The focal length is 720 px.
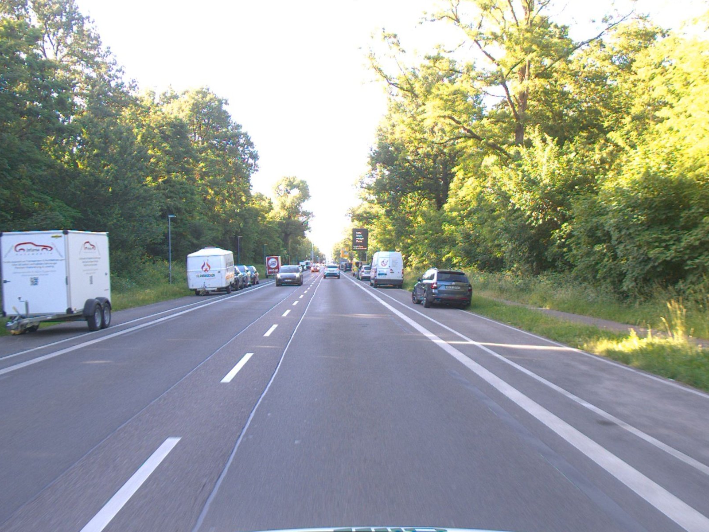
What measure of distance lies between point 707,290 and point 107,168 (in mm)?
30347

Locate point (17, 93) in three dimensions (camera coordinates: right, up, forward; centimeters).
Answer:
(-1533, 746, 3242)

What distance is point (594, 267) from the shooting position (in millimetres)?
27117

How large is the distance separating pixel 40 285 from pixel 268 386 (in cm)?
981

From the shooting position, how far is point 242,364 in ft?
35.7

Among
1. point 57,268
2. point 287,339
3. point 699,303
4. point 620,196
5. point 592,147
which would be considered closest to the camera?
point 287,339

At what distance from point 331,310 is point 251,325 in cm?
564

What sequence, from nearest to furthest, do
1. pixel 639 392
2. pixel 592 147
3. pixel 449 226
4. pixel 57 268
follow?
pixel 639 392, pixel 57 268, pixel 592 147, pixel 449 226

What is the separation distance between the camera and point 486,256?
4718 centimetres

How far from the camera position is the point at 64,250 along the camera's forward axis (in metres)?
16.5

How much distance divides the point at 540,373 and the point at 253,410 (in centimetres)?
470

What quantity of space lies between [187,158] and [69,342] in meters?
61.6

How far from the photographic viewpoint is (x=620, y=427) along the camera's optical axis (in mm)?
6961

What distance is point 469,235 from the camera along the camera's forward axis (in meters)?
50.8

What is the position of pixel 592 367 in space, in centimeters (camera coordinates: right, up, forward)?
(375, -152, 1128)

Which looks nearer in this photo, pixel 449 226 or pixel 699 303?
pixel 699 303

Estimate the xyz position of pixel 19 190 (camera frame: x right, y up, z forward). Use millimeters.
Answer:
(-16050, 3416, 34181)

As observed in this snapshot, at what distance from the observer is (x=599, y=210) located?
88.7 feet

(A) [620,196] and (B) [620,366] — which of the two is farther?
(A) [620,196]

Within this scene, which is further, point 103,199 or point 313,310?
point 103,199

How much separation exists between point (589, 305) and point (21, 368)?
1922cm

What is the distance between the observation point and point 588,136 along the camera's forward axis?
41.2 meters

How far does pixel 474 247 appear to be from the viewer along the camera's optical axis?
49.5 meters
